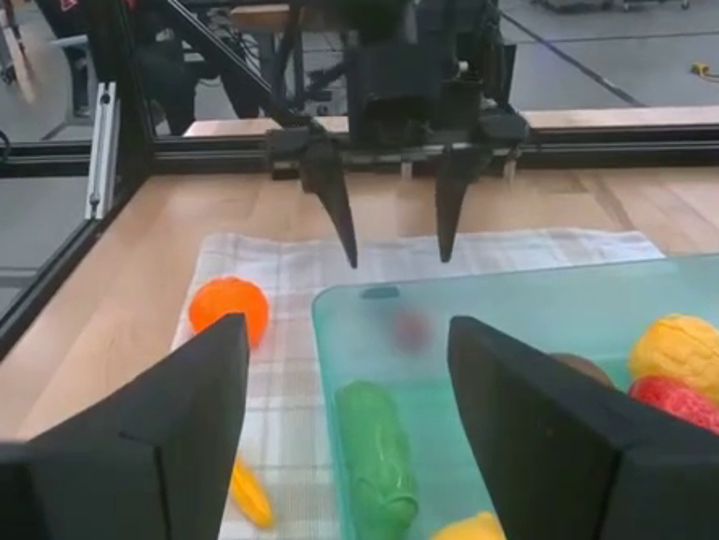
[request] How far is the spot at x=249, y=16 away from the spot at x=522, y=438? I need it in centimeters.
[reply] About 184 cm.
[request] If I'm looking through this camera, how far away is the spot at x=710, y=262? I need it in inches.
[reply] About 12 in.
